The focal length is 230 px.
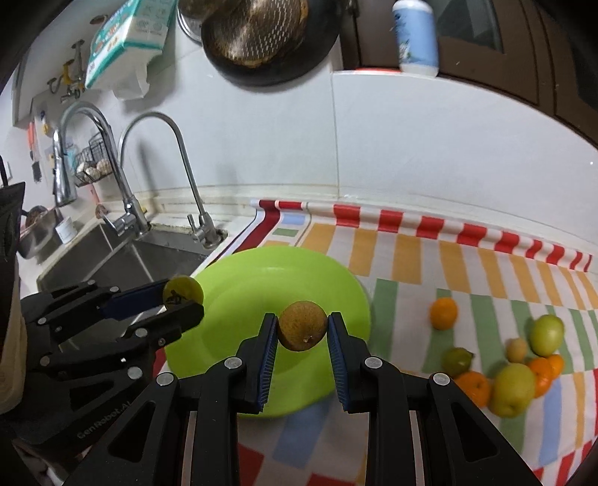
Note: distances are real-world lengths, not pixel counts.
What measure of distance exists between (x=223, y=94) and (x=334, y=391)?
45.7 centimetres

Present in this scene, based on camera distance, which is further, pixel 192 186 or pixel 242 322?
pixel 192 186

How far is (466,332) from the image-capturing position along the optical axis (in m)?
0.195

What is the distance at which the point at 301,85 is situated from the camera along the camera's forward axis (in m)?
0.273

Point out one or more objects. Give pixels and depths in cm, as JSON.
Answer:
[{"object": "brown round fruit", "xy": [302, 326], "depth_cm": 11.1}, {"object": "sink", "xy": [111, 262], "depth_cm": 42.6}, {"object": "orange", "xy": [443, 313], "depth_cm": 19.4}, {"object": "striped cloth", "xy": [410, 262], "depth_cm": 29.2}]

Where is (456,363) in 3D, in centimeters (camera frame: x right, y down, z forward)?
(13.6, 9.4, 15.5)

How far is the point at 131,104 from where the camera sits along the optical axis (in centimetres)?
36.9

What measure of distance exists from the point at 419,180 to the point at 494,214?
14.6 centimetres

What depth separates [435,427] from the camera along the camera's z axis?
0.153 feet

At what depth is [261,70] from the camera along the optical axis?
247 millimetres

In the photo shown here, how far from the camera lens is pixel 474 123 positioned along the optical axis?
212mm

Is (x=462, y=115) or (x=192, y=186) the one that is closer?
(x=462, y=115)

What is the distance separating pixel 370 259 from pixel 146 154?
595 millimetres

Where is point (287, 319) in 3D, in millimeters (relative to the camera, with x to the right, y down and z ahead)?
(-8, 32, 114)

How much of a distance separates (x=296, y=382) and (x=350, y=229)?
0.261 metres

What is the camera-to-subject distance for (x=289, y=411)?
0.148 meters

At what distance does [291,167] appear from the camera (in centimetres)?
37.1
